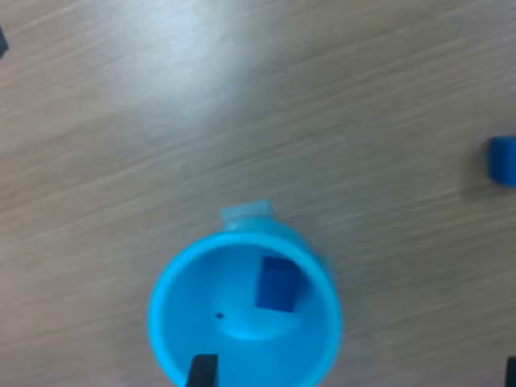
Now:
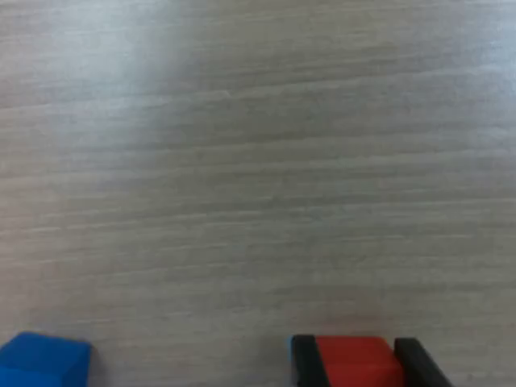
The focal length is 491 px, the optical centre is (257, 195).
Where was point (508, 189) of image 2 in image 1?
out of view
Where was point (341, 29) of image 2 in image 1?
out of view
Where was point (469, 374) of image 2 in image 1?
out of view
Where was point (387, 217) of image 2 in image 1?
out of view
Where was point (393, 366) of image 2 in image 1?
out of view
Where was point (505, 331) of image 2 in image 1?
out of view
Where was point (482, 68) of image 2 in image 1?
out of view
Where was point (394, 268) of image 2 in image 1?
out of view
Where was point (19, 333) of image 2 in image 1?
[487, 139]
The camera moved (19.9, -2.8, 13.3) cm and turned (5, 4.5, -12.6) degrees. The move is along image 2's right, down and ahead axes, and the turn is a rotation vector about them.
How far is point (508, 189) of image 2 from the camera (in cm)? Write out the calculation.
Same point in image 1: out of view, so can't triangulate
Depth ≈ 16.7 cm
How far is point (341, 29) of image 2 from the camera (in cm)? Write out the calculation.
Same point in image 1: out of view, so can't triangulate
Depth ≈ 16.5 cm
